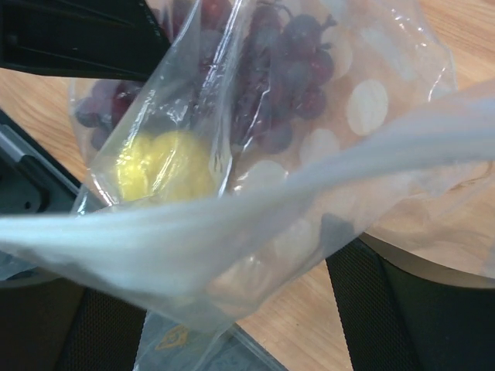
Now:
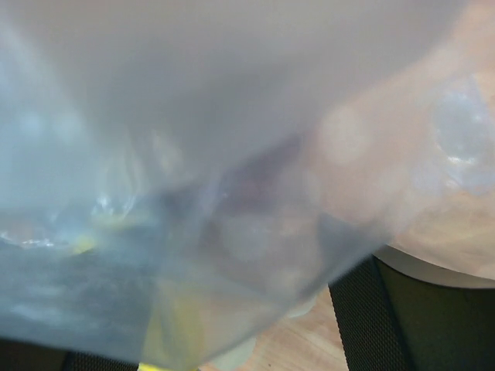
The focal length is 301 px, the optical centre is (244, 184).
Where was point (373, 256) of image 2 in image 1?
on the gripper
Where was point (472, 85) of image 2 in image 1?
out of view
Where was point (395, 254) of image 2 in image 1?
on the gripper
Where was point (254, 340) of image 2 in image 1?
[287, 300]
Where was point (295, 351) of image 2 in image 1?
[324, 316]
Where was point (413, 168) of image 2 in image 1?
[463, 169]
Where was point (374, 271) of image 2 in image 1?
on the gripper
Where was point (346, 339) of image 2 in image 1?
on the gripper
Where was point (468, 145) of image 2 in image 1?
out of view
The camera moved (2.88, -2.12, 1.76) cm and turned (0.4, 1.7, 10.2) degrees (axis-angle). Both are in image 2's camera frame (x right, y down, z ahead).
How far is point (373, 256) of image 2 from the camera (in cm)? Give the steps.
Match in image 1: it moves with the camera, so can't triangulate
Depth by eye ≈ 9.1 cm
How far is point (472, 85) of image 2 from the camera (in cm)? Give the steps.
Match in image 1: out of view, so can't triangulate
Depth by eye ≈ 15.4 cm
